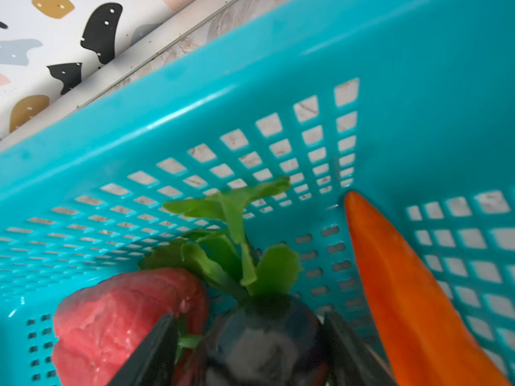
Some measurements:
fingertip-to-aubergine lateral offset (cm; positive means right) = +0.3
fingertip-to-carrot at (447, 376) lateral offset (cm; count right as positive) = +6.6
fingertip-to-teal basket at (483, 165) lateral offset (cm; positive means right) = +7.1
Vertical direction from the tool axis to the teal basket in wrist view = up
the teal basket forward offset from the fingertips along the gripper's axis (cm) = 0.9
depth reading for the aubergine (cm) = 7.1
